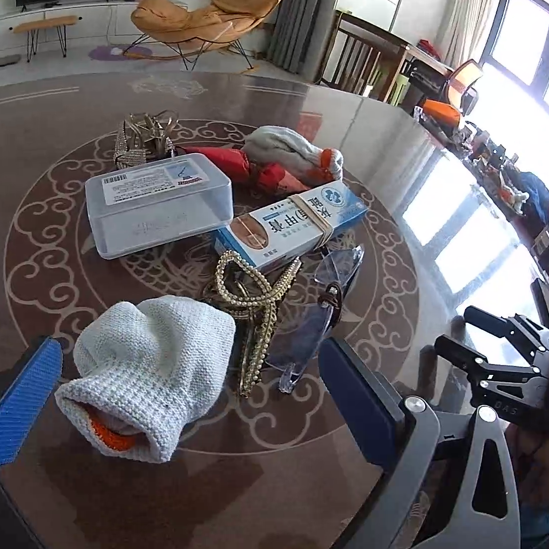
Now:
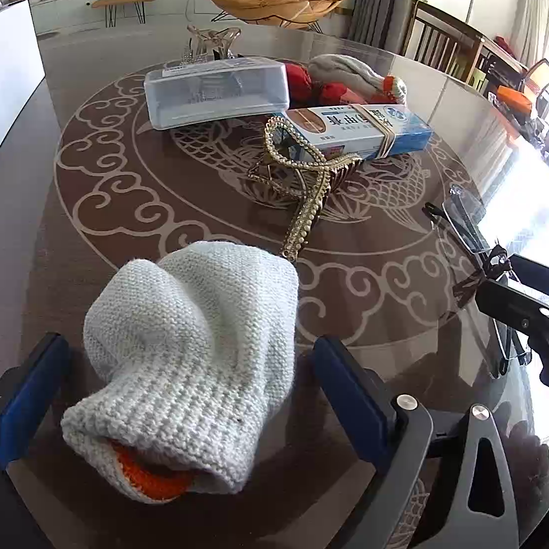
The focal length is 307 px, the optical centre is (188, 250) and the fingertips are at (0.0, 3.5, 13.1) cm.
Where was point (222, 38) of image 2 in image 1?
[158, 122]
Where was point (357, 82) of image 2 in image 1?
[295, 161]
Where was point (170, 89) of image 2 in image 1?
[116, 222]
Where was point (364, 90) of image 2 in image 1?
[301, 167]
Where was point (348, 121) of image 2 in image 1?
[288, 222]
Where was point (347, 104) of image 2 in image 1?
[286, 195]
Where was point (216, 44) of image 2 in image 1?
[152, 131]
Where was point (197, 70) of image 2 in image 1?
[139, 190]
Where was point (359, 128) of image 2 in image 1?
[299, 230]
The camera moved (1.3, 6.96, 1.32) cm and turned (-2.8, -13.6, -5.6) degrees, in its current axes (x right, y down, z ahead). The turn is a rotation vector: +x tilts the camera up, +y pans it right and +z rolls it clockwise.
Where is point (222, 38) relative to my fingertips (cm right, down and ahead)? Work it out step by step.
Match in image 1: (158, 122)
Lens distortion: too large to triangulate
Depth by eye ≈ 20.9 cm
Right of the camera ≈ 2.8 cm
Down from the camera ≈ -17.7 cm
From the fingertips = (right, down, depth) − fingertips = (2.8, -17.7, 20.9) − (0.0, 3.5, 13.1) = (2.8, -21.2, 7.8) cm
If I closed now, would that point be between the fingertips? no
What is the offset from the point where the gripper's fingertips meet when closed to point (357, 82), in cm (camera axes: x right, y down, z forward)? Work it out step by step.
Match in image 1: (295, 161)
Lens distortion: too large to triangulate
Depth by eye ≈ 21.4 cm
Right of the camera ≈ 15.2 cm
Down from the camera ≈ -15.1 cm
From the fingertips = (right, down, depth) − fingertips = (15.2, -15.1, 21.4) − (0.0, 3.5, 13.1) = (15.2, -18.6, 8.3) cm
If I closed now, would that point be between the fingertips? no
